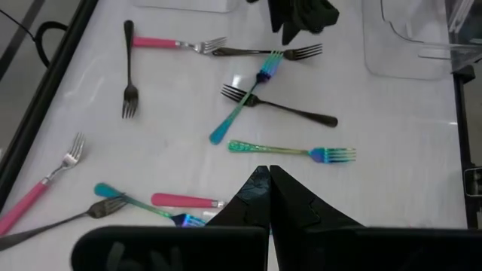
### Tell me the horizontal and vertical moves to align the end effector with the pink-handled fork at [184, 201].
10.1 cm to the left, 16.6 cm down

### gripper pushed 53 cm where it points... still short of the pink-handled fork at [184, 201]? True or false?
False

